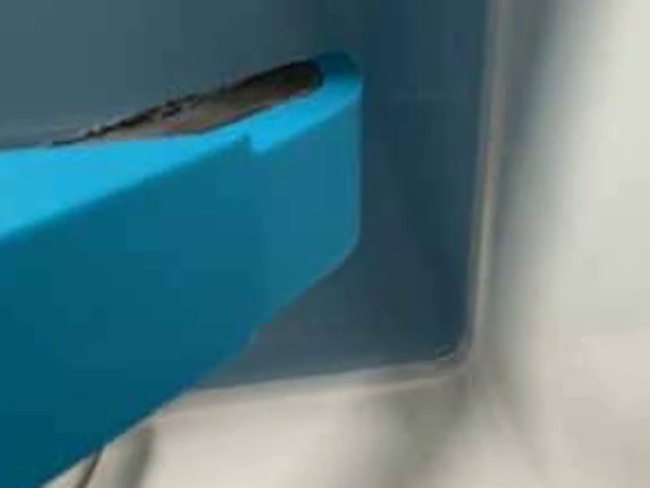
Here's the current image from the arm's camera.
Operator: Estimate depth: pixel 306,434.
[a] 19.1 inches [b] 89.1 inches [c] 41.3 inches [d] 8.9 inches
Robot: d
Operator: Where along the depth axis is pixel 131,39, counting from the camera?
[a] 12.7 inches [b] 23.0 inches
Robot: a
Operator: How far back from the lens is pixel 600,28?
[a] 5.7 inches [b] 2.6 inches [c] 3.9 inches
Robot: a
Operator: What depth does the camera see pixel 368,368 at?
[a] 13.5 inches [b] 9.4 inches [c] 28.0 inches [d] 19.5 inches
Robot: b
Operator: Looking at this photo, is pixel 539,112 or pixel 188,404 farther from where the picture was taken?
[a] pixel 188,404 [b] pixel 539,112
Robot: a
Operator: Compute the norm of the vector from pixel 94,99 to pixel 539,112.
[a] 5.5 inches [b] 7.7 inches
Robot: b
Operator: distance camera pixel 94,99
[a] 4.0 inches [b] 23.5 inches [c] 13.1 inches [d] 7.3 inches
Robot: c
